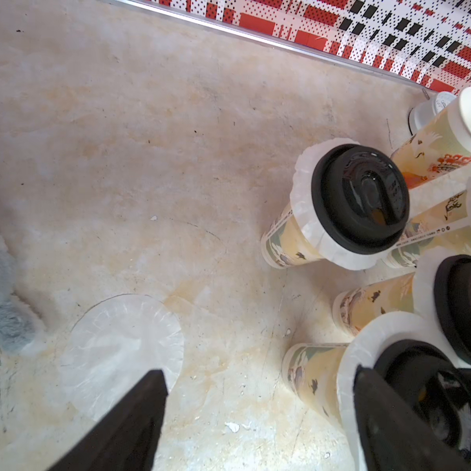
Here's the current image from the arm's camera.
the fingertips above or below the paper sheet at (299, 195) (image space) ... below
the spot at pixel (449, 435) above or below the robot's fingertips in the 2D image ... below
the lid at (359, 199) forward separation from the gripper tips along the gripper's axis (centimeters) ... 12.7
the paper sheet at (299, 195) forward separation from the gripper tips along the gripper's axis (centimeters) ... 14.1
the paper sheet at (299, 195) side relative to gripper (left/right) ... right
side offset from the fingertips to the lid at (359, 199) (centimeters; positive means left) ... -7.6
